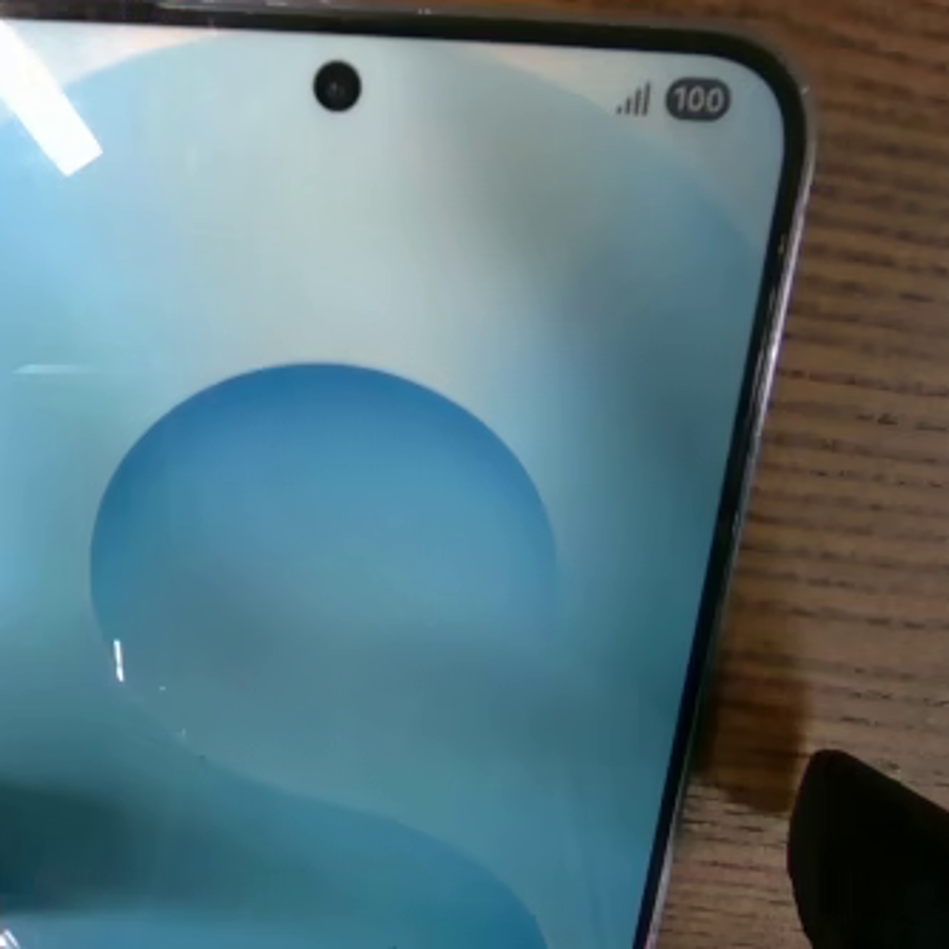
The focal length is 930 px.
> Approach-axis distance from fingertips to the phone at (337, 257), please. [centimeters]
About 0.6 centimeters.
